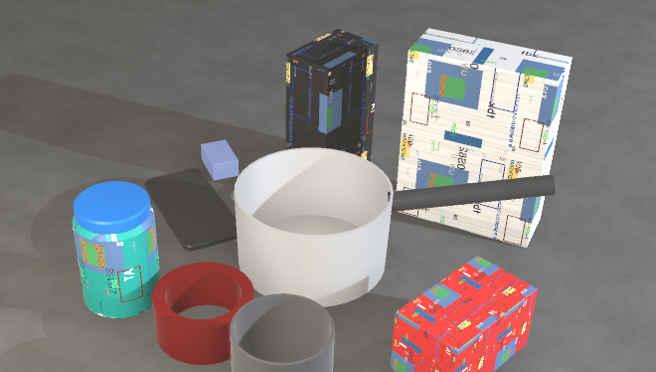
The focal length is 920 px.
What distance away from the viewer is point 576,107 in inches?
53.05

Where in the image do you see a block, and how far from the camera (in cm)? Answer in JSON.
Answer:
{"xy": [220, 159], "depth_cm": 115.7}

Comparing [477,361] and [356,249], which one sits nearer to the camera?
[477,361]

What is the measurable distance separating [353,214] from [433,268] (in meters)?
0.117

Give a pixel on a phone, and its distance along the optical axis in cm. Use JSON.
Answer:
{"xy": [192, 209], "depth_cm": 109.2}

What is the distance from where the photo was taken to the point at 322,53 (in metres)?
1.074

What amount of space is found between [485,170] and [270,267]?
0.270 metres

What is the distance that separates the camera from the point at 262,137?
49.27 inches

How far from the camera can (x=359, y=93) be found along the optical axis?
3.640ft

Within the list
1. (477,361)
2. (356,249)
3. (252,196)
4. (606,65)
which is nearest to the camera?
(477,361)

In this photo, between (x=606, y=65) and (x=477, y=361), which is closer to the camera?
(x=477, y=361)

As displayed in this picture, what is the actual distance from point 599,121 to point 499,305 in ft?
1.780

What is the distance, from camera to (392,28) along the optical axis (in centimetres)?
156.4

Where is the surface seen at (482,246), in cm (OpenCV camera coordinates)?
(17.8, 6.9, 106.3)

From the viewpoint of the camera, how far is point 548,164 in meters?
1.044

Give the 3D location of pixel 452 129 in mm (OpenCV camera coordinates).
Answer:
(138, -62, 1024)

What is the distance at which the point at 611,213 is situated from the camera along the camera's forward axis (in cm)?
112.7

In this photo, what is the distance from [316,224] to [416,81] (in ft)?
0.679

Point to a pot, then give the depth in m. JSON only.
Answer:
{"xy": [334, 207], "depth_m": 1.086}

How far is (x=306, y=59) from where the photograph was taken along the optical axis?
1060mm
